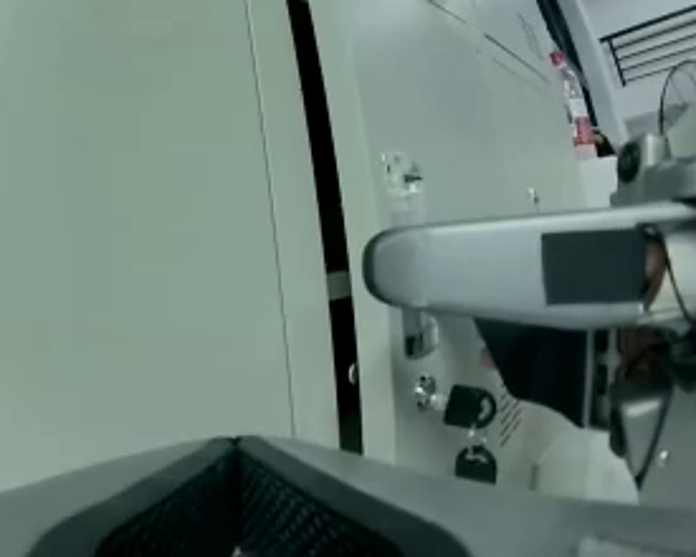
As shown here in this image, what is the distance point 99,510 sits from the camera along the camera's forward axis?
56 millimetres

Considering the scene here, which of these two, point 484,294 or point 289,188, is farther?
point 289,188

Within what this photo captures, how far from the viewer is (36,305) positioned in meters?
0.105

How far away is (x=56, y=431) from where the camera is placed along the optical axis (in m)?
0.109

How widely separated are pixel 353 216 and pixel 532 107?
0.401 m

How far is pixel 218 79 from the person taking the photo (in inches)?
6.34

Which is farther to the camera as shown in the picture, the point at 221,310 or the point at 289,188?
the point at 289,188

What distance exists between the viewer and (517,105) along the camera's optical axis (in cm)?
43.1

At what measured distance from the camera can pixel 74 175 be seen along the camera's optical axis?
0.115 metres

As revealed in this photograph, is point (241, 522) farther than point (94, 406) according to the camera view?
No

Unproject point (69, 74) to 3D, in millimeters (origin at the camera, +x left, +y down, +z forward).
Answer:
(106, -83, 111)

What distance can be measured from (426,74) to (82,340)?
0.300 metres

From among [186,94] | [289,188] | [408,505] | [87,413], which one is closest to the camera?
[408,505]

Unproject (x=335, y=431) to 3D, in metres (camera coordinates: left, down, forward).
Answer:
(0.004, 0.083, 0.206)

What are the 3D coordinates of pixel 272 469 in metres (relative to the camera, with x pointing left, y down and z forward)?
(0.017, 0.048, 0.090)

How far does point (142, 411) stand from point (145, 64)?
15.0 centimetres

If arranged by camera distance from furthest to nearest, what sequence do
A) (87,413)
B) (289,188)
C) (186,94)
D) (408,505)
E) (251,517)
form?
(289,188), (186,94), (87,413), (251,517), (408,505)

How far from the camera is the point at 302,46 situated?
8.02 inches

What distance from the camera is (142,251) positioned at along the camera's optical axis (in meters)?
0.135

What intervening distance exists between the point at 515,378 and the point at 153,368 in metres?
0.153

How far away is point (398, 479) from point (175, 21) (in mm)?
200

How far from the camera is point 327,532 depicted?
0.074 meters

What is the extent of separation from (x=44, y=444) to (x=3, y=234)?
0.080m
